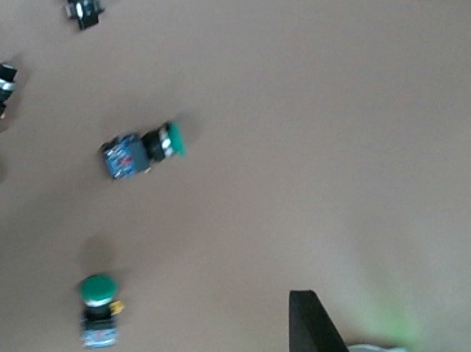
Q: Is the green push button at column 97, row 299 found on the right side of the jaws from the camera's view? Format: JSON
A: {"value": false}
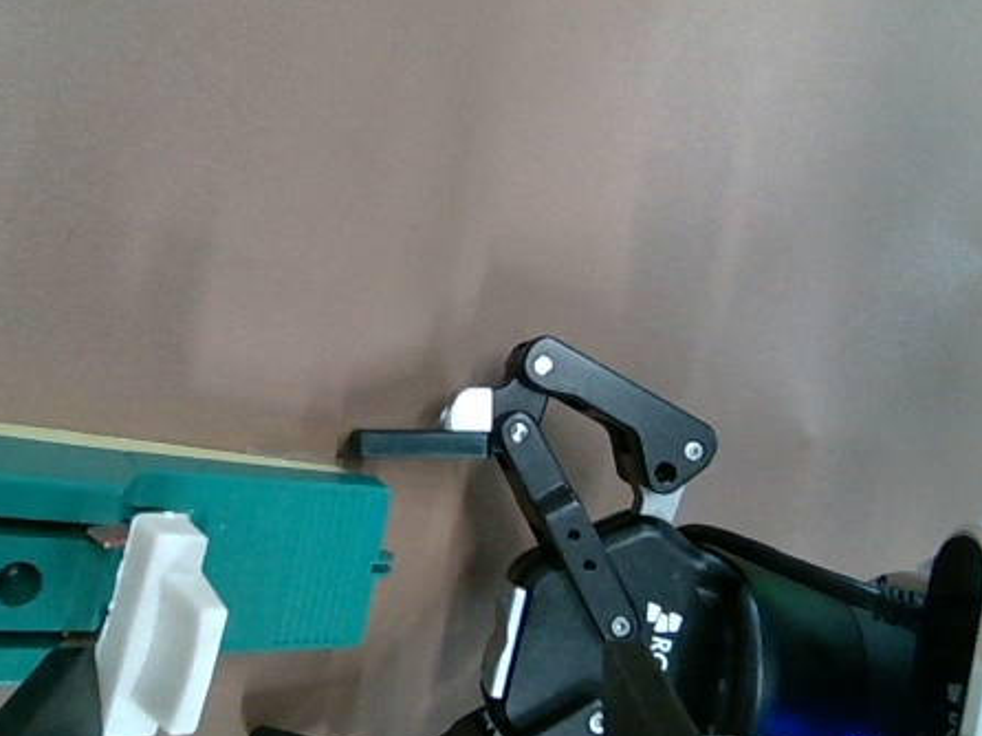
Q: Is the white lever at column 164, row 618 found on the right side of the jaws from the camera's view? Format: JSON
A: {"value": false}
